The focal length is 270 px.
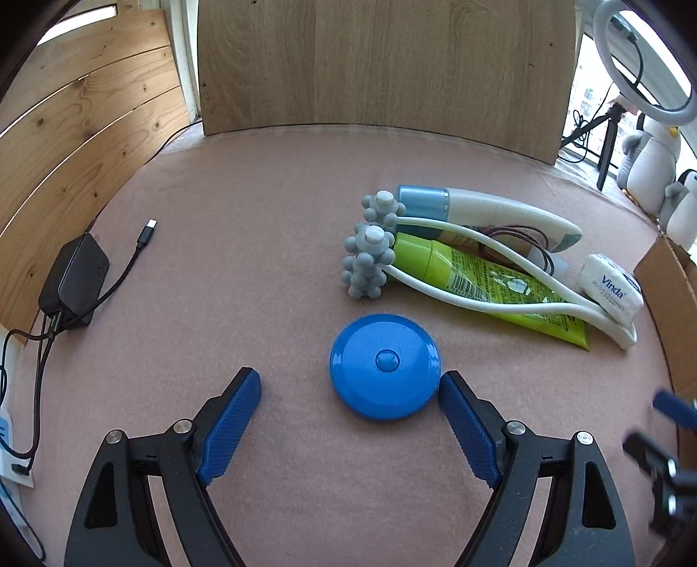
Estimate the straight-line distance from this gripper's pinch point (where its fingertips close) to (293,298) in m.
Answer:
0.05

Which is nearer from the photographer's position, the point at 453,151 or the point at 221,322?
the point at 221,322

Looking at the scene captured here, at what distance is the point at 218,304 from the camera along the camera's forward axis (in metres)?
0.14

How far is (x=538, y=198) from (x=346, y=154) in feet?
0.71

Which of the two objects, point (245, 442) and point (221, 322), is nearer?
point (245, 442)

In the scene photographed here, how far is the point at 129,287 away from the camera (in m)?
0.15

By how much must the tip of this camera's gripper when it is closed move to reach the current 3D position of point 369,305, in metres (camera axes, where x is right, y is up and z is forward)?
(0.011, 0.030, 0.015)

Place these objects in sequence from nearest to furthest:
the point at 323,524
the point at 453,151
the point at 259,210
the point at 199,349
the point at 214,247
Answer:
the point at 323,524 < the point at 199,349 < the point at 214,247 < the point at 259,210 < the point at 453,151

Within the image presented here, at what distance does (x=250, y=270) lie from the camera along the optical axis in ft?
0.52

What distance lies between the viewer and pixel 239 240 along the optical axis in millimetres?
173

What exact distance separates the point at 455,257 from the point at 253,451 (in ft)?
0.47

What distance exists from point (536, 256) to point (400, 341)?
0.372 ft

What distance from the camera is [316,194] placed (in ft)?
0.67

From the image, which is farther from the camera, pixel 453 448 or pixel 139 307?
pixel 139 307

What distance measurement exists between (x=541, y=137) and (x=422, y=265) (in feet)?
1.21

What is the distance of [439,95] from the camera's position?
0.869 feet

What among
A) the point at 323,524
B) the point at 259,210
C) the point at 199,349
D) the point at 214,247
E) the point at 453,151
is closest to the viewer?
the point at 323,524

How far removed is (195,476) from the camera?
0.05 metres

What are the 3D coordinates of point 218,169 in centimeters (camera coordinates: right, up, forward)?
(-14.1, 13.6, 23.8)

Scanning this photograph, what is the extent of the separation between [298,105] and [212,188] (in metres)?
0.18

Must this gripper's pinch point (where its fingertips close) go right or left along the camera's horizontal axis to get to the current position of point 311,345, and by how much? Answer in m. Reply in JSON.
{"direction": "left", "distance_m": 0.019}

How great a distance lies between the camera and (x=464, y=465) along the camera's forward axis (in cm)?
9.7

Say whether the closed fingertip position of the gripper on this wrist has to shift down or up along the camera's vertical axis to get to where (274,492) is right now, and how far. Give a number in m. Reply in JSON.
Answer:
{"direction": "down", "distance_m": 0.049}

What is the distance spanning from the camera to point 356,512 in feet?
0.28

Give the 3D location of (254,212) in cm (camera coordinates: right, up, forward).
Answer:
(-7.4, 6.6, 19.1)

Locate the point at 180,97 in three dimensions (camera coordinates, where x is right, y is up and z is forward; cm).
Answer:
(-29.9, 35.1, 30.2)

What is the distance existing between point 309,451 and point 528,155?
17.84 inches
